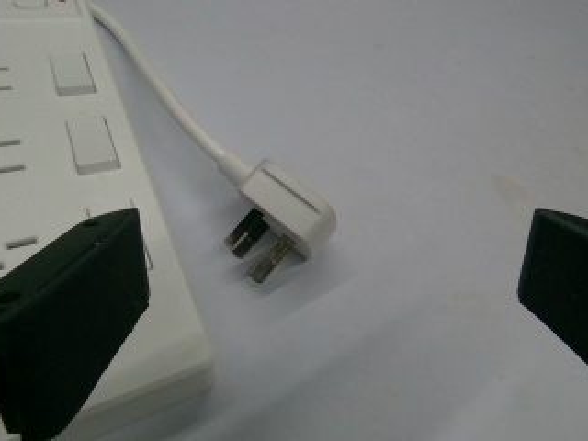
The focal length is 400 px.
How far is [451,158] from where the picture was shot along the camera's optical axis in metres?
0.23

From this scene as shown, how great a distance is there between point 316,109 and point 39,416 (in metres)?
0.20

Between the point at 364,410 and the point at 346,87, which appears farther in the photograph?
the point at 346,87

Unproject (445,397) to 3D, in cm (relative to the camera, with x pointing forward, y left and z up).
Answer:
(14.4, -5.6, -6.5)

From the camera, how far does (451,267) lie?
0.593ft

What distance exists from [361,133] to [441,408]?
0.14m

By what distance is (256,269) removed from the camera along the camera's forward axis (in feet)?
0.49

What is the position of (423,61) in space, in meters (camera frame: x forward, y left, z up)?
(0.289, -0.095, 0.117)

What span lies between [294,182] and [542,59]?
322 mm

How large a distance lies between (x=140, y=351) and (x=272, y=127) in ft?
0.45

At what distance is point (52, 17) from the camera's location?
18.9cm

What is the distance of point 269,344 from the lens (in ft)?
0.47

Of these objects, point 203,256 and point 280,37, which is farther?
point 280,37

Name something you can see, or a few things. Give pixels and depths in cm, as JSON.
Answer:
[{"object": "strip", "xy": [19, 166], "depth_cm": 13.9}, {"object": "plug", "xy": [289, 210], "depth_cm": 14.0}]

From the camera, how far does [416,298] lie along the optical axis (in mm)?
167

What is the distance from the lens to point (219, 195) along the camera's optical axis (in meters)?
0.18

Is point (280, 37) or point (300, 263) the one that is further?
point (280, 37)

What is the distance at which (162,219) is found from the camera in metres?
0.14
